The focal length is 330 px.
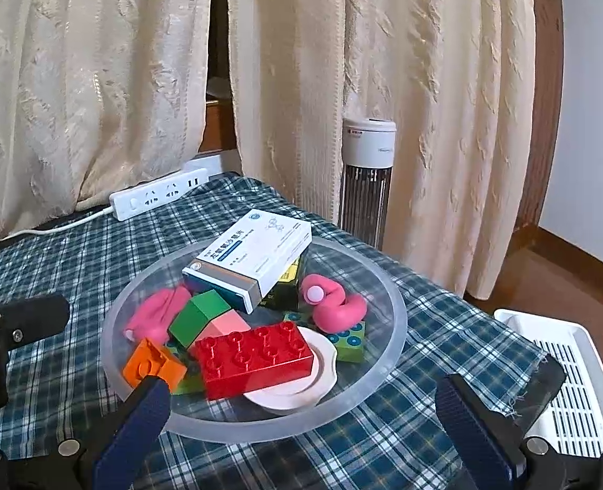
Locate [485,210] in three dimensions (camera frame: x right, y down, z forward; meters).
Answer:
(0.754, -0.161, 1.185)

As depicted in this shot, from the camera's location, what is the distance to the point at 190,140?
1.668 feet

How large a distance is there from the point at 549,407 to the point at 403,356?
0.27 m

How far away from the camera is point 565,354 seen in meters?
0.35

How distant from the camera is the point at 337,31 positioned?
0.48 m

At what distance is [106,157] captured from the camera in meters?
0.52

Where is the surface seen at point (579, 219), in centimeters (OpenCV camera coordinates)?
(194.8, -25.0, 166.4)

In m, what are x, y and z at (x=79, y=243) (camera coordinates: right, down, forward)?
(-0.333, -0.012, 0.408)

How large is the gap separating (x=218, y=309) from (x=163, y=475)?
0.11 meters

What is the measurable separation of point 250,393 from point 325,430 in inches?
1.93

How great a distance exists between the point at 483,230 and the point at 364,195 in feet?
2.74

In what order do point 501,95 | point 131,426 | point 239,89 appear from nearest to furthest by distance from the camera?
point 131,426, point 239,89, point 501,95

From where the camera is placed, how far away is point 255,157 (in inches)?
25.95

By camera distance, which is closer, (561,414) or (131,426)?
(131,426)

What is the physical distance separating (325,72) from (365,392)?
53.5cm

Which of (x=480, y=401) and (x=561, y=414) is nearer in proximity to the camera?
(x=480, y=401)

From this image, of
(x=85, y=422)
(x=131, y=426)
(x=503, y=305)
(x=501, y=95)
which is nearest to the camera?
(x=131, y=426)

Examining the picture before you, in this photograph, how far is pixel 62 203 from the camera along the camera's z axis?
1.510 ft

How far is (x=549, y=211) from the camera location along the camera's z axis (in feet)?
6.19

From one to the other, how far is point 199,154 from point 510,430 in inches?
26.57

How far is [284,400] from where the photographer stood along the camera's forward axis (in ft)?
0.54

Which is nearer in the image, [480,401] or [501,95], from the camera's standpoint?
[480,401]

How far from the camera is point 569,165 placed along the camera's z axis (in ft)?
5.42
